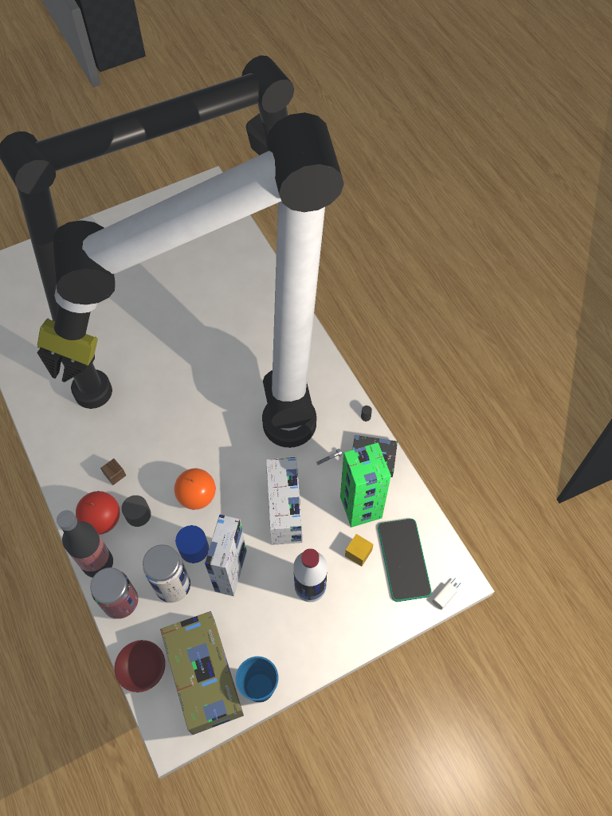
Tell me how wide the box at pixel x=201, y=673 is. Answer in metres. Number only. 0.1
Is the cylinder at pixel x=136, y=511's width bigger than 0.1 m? no
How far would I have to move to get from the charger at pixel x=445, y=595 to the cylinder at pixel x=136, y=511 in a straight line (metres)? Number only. 0.6
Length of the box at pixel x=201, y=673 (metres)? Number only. 0.2
